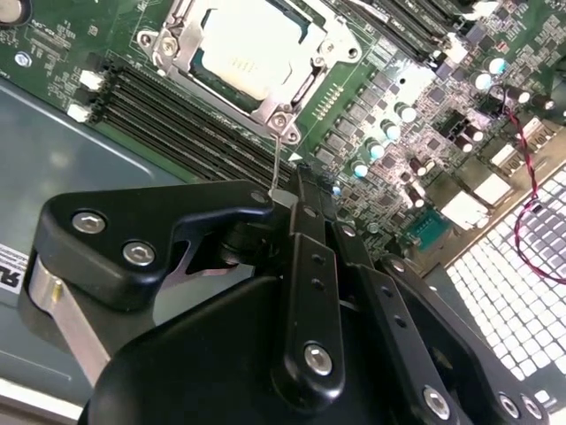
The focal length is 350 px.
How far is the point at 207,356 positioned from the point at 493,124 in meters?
0.21

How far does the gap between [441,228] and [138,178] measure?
191 millimetres

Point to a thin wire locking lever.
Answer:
[276,159]

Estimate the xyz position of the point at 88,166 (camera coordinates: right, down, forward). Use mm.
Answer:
(-112, -26, 202)

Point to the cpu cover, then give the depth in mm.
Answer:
(318, 72), 186 mm

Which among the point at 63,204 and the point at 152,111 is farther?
the point at 152,111

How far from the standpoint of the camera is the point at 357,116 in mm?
195

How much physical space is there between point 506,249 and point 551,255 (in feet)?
0.07

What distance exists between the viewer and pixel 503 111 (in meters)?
0.18

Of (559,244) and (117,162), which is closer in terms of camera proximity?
(559,244)

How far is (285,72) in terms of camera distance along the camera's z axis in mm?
184

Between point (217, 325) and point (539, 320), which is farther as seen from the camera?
point (539, 320)

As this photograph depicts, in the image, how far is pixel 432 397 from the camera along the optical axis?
6.5 cm

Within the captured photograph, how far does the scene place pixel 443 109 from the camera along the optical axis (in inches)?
7.86

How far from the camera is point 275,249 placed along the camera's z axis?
0.358ft

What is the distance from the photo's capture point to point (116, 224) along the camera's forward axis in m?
0.07

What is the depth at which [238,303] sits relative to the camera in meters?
0.08

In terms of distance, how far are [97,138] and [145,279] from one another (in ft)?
0.56

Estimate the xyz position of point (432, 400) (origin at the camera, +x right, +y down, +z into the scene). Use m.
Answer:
(0.028, 0.035, 0.064)
